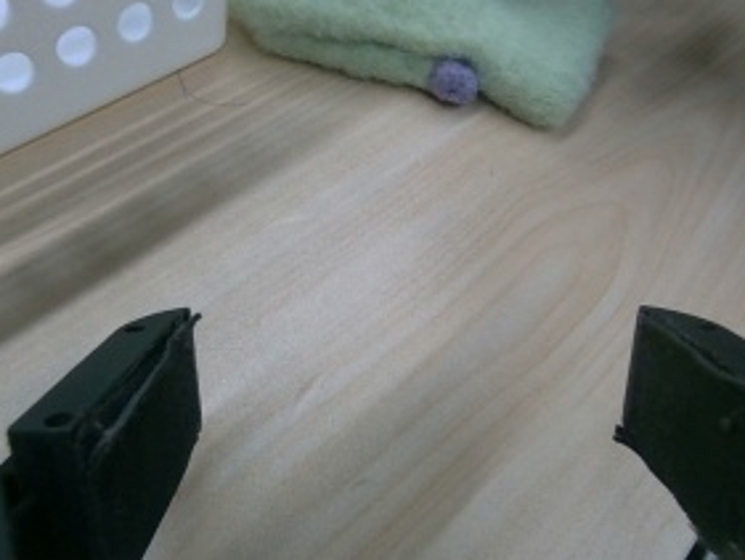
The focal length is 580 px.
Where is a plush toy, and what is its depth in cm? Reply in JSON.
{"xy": [499, 38], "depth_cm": 16.0}
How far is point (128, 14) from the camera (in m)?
0.130
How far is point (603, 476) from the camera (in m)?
0.126
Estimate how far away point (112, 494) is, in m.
0.065
